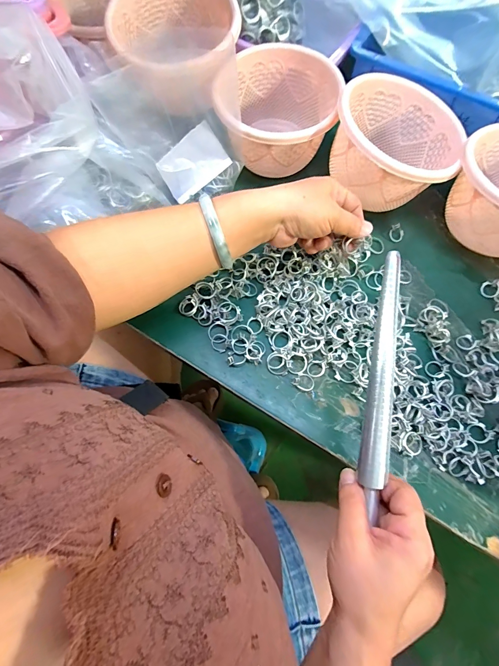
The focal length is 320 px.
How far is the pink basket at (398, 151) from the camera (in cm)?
36.8
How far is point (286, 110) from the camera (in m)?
0.36
